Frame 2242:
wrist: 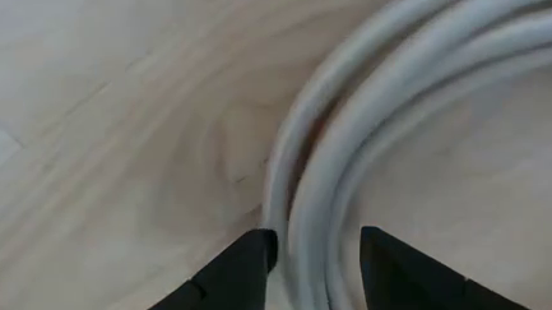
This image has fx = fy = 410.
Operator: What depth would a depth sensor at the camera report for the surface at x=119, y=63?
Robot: 84 millimeters
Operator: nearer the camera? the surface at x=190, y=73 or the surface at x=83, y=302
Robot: the surface at x=190, y=73
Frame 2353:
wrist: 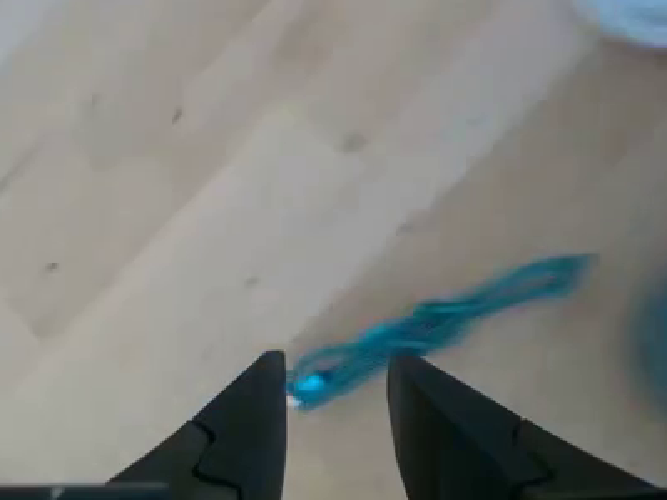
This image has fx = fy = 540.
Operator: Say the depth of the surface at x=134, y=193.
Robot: 308 millimeters
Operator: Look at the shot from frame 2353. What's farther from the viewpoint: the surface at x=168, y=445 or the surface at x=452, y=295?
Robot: the surface at x=452, y=295
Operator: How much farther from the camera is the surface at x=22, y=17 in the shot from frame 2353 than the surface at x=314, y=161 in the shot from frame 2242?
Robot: 227 millimeters
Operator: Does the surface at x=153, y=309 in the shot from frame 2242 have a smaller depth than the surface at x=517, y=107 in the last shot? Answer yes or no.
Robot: yes
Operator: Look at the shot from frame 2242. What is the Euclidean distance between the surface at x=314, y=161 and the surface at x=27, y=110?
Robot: 62 millimeters
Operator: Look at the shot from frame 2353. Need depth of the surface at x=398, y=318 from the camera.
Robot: 291 millimeters
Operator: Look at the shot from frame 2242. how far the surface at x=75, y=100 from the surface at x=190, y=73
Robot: 25 millimeters
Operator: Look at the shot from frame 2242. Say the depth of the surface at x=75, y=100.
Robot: 86 millimeters
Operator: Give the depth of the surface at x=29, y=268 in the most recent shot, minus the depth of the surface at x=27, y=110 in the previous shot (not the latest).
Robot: 225 millimeters
